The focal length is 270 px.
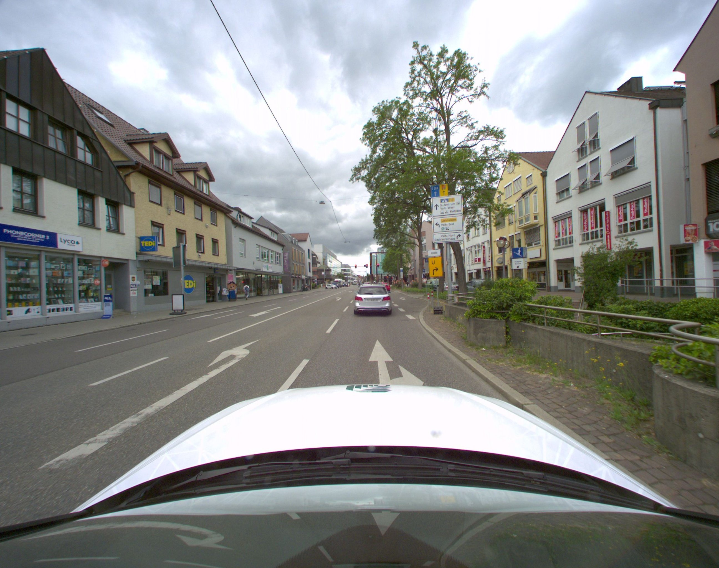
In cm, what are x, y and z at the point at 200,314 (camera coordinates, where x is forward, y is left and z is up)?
(1585, 967, -187)

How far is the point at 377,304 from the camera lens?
12071 millimetres

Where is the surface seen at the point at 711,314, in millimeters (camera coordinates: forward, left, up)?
(9887, -12745, -1179)

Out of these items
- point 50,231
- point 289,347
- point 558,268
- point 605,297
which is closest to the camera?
point 289,347

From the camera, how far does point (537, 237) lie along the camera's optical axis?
2843 centimetres

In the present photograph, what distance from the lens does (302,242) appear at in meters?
62.7

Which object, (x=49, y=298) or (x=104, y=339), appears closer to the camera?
(x=104, y=339)

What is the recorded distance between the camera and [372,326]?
947 centimetres

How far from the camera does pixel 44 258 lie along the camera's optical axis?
37.6 feet

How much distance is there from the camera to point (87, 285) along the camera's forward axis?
13.9 meters

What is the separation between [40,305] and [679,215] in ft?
109

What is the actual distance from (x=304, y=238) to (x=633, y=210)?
5540 centimetres

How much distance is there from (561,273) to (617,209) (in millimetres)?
12787

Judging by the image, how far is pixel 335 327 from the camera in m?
9.20

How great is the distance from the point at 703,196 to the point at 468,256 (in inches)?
1326

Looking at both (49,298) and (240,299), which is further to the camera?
(240,299)

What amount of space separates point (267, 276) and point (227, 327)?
97.2ft

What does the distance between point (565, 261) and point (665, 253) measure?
10.2 meters

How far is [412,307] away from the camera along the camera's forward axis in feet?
54.4

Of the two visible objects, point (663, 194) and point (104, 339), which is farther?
point (663, 194)

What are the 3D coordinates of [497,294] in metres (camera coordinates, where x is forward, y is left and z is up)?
(5.94, -2.94, -0.27)

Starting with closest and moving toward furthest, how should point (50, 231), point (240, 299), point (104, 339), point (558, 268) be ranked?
point (104, 339)
point (50, 231)
point (558, 268)
point (240, 299)

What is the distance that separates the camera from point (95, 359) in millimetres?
5689
